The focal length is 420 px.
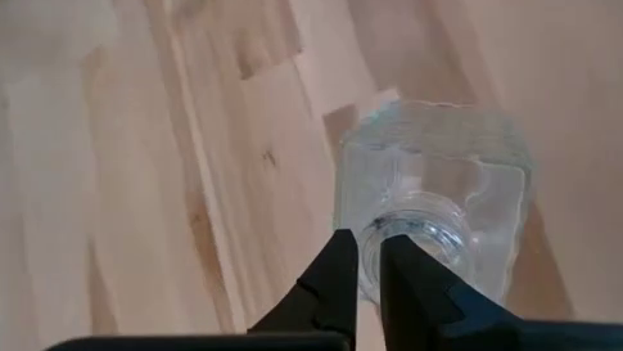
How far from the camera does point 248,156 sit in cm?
25.1

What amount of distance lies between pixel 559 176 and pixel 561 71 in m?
0.048

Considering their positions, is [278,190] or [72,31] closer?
[278,190]

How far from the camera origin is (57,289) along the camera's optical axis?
31.4 cm

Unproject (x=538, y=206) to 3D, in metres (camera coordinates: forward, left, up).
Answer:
(0.184, -0.103, -0.014)

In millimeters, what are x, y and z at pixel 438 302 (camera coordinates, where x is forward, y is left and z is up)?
(66, -20, -20)

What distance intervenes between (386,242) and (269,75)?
0.580 ft

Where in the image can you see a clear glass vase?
[434, 196]

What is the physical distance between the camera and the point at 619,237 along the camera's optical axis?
6.71 inches

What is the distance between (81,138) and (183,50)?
10.8 centimetres

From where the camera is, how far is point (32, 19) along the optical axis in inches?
13.73

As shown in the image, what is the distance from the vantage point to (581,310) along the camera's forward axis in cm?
17.5

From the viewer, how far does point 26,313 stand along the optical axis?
327 millimetres

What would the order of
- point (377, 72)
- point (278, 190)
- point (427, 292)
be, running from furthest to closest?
point (278, 190) → point (377, 72) → point (427, 292)

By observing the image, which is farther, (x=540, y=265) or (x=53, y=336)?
(x=53, y=336)

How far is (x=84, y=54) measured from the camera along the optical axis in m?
0.319

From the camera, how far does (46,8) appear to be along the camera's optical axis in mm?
343

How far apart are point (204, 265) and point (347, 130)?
12.1 cm
